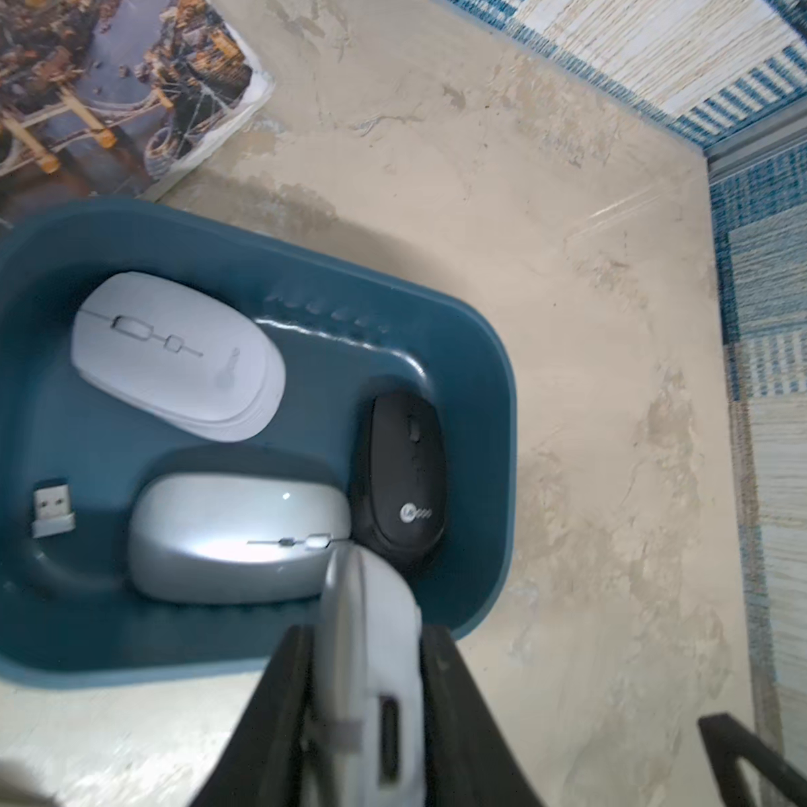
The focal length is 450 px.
Tell me the distance from the camera to the black mouse at (397,483).
Estimated at 0.255m.
How far is the black mouse at (397,483) away from the white mouse at (169,348)?
Just about 0.135m.
The white mouse at (169,348) width?
Around 0.057m across.
